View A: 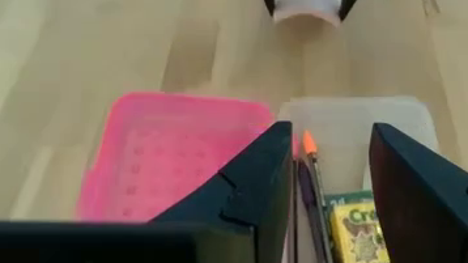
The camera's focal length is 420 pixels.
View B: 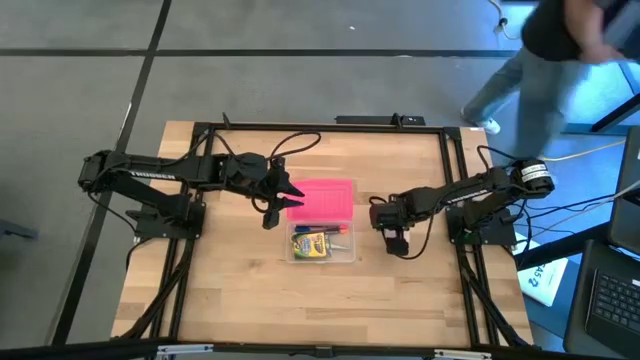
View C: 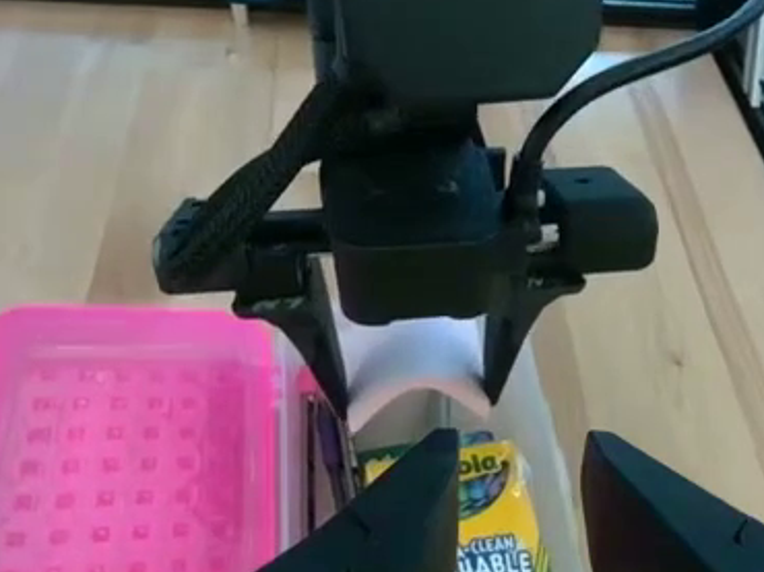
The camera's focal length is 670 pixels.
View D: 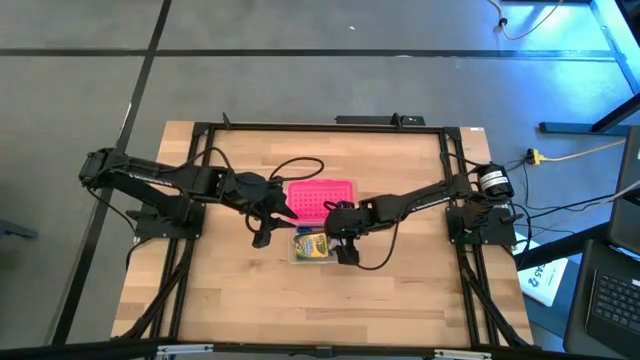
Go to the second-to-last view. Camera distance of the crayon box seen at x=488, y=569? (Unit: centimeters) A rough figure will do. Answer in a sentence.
The depth is 29 centimeters.

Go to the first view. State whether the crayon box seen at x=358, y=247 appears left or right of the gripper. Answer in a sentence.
I'd say right.

